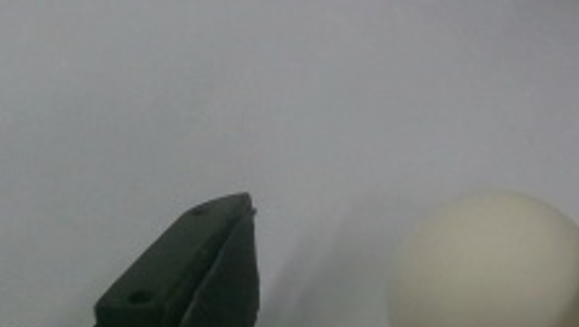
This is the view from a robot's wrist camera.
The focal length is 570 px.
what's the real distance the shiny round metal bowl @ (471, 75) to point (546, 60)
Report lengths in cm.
I can't spot any shiny round metal bowl.
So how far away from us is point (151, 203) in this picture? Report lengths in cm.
About 13.7 centimetres from the camera.
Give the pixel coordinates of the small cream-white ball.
(499, 302)
